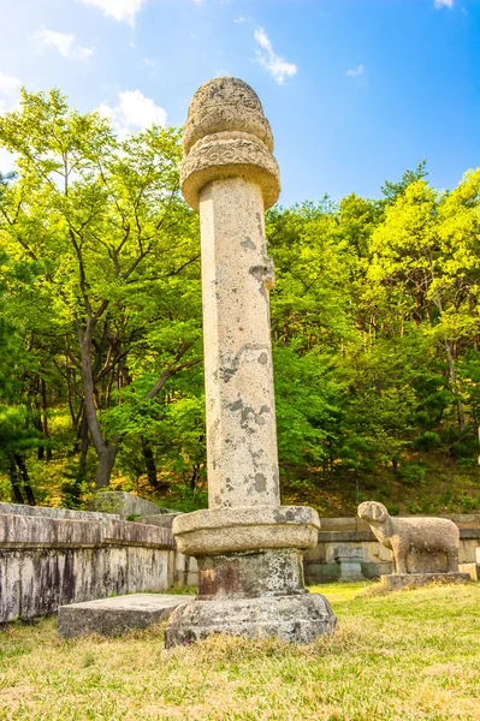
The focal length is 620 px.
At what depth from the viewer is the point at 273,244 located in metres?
22.0

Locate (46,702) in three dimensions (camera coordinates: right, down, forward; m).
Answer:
(-0.88, 1.55, 2.82)

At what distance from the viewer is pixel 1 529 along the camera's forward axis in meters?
5.12

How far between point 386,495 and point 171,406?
9.16 metres

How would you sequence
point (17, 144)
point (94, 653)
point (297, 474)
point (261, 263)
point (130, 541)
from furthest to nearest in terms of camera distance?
point (297, 474) → point (17, 144) → point (130, 541) → point (261, 263) → point (94, 653)

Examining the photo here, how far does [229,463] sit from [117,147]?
13.6 m

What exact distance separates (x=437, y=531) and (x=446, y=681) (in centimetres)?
742

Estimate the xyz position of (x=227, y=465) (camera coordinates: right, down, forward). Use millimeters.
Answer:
(-87, 761, 4512)

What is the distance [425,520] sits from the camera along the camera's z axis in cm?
997

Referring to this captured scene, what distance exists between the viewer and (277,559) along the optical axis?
426cm

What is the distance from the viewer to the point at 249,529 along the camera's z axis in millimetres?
4199

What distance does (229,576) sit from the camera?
13.9ft

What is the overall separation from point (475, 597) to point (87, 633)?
449cm

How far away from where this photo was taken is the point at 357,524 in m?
15.4

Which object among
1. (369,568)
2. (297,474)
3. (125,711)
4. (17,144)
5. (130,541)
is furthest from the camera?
(297,474)

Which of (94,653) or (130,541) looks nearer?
(94,653)

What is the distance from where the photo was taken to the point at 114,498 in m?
13.1

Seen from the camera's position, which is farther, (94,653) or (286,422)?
(286,422)

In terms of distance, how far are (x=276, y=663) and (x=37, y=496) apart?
14583 millimetres

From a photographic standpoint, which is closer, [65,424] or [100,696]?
[100,696]

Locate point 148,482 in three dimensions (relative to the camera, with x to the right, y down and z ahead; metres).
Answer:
(-3.11, 4.15, 21.20)

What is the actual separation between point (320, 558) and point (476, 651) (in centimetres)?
1021

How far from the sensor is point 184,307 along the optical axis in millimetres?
16609
